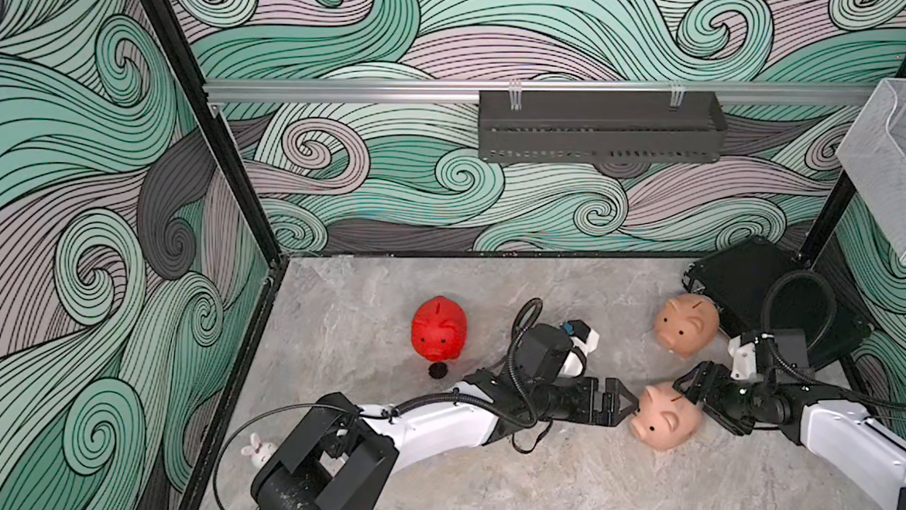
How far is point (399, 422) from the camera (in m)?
0.535
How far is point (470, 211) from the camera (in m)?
1.186
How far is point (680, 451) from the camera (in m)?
0.941
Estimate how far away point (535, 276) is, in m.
1.208
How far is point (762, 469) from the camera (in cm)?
92.1
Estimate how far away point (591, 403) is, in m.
0.771
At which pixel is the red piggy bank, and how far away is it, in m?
(440, 332), 1.003 m
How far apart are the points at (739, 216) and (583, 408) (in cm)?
66.3
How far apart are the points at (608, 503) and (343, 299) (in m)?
0.658
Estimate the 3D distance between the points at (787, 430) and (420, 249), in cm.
84.3
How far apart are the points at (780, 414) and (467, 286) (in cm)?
69.0
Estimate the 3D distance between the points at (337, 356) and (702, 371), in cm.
65.9
